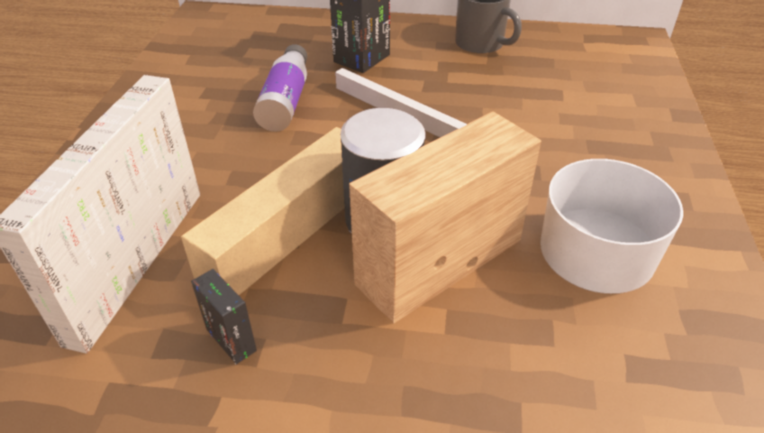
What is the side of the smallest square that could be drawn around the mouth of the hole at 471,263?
15 mm.
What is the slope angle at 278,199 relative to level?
0 degrees.
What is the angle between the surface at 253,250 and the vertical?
0 degrees.
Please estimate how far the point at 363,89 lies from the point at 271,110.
122 mm.
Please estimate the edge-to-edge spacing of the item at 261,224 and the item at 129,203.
49 mm.
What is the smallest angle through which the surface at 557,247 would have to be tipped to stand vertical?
3 degrees.
